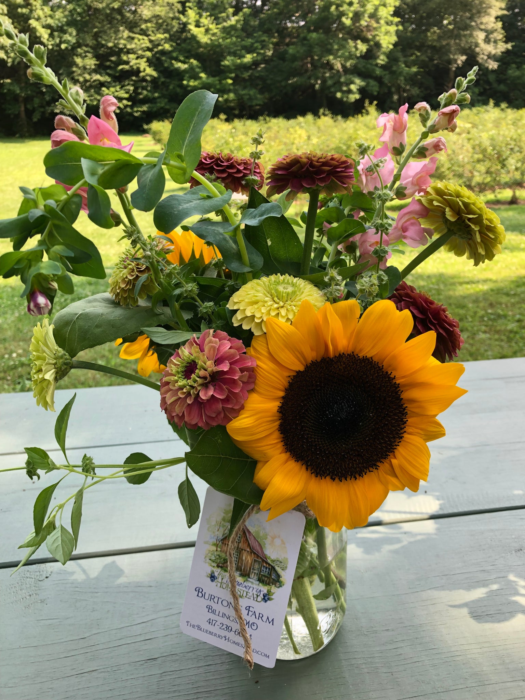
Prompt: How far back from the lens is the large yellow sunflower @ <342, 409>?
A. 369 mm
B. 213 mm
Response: A

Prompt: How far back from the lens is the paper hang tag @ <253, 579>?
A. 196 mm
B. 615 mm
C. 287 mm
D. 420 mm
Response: D

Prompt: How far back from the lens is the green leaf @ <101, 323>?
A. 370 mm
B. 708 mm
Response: A

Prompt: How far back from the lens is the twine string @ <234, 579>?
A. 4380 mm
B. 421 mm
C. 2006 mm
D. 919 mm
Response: B

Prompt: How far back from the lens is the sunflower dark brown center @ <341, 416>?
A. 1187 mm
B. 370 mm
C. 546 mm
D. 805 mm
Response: B

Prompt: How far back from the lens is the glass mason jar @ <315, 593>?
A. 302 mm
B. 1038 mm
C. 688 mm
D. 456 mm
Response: D

